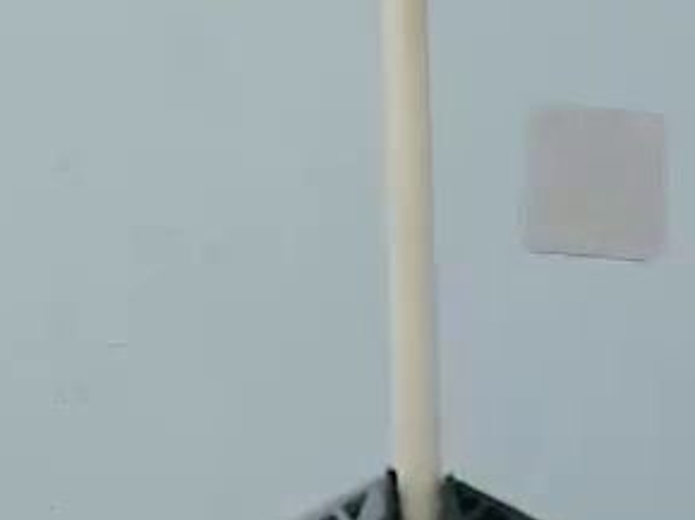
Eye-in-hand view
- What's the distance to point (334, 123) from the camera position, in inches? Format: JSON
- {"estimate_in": 16.5}
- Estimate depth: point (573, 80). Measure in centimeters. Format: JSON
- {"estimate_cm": 43.0}
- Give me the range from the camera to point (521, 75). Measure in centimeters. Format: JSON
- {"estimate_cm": 42.9}
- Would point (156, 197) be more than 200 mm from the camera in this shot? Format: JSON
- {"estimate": true}
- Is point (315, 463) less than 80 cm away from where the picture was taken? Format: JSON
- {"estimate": true}
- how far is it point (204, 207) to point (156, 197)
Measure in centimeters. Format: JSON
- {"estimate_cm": 1.7}
